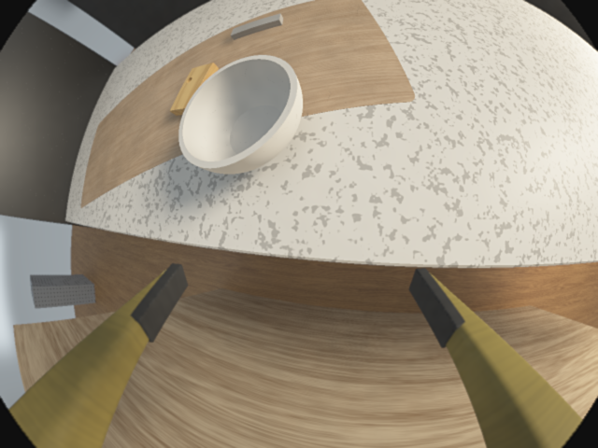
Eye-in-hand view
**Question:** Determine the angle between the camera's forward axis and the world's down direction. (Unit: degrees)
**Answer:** 17

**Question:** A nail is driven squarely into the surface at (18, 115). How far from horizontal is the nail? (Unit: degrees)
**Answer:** 0

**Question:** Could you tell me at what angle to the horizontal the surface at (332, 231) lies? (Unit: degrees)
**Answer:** 0

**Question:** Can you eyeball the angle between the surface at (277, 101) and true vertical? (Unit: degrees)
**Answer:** 48

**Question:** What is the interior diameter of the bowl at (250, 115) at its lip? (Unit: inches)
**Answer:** 3.8

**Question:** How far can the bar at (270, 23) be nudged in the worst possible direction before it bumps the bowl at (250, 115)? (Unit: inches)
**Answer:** 5.0

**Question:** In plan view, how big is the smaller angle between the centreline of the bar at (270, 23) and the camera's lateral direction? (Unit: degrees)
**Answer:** 2

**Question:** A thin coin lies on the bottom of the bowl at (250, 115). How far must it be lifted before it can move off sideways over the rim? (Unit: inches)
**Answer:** 1.7

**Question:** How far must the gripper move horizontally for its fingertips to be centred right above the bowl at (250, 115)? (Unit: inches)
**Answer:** 5.2

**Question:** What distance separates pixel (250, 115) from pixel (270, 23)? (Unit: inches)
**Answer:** 6.3

